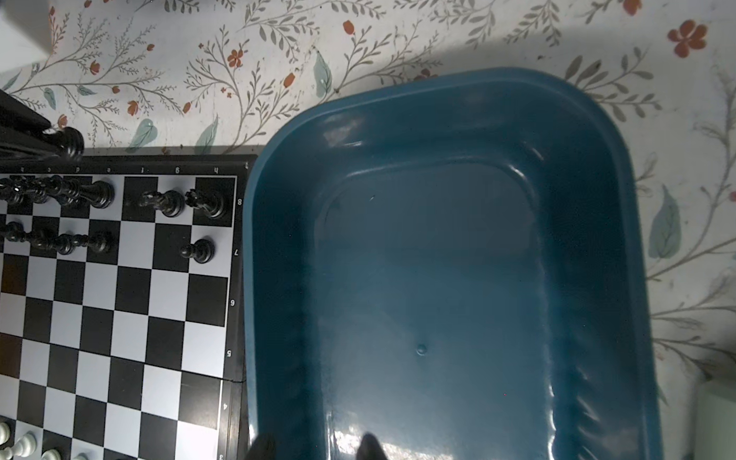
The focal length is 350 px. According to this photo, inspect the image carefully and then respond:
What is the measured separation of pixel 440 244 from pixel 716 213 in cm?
13.0

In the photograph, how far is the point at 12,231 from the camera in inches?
9.23

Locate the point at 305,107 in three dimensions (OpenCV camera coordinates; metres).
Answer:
(-0.045, -0.078, 0.244)

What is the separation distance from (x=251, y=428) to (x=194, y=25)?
0.271m

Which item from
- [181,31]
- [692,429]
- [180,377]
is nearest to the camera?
[692,429]

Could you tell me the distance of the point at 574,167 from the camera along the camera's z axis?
17.6cm

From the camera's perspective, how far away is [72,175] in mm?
253

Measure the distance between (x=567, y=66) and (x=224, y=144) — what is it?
0.219 meters

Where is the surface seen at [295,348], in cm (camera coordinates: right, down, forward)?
(-4.5, 6.7, 20.6)

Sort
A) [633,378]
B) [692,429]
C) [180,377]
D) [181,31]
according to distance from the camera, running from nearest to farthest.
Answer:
[633,378] < [692,429] < [180,377] < [181,31]

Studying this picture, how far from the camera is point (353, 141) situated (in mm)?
200

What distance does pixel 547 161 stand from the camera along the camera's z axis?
19.6 centimetres

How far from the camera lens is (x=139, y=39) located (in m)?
0.272

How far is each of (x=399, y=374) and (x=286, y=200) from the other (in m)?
0.120

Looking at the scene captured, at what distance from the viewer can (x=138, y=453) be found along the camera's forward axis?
224 mm

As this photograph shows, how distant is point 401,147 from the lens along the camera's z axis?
21.4 cm

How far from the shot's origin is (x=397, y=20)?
23.8 cm

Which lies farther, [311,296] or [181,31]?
[181,31]

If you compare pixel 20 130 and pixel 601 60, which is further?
pixel 601 60

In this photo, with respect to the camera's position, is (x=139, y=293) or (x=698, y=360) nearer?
(x=698, y=360)

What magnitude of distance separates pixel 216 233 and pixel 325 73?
0.412 ft

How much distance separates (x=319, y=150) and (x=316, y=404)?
0.147m

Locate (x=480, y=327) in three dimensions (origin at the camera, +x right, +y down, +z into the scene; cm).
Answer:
(6.2, 5.3, 21.1)
